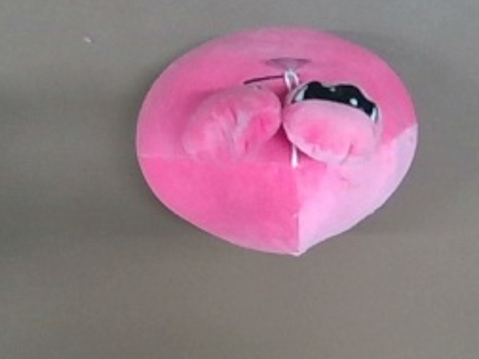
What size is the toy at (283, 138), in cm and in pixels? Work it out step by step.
True span ≈ 16.6 cm
Edges: (160, 77), (392, 193)
Span in the image = √((392 − 160)² + (193 − 77)²) = 259 px
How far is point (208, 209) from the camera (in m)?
0.458
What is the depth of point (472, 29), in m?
0.552
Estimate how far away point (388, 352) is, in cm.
60.3
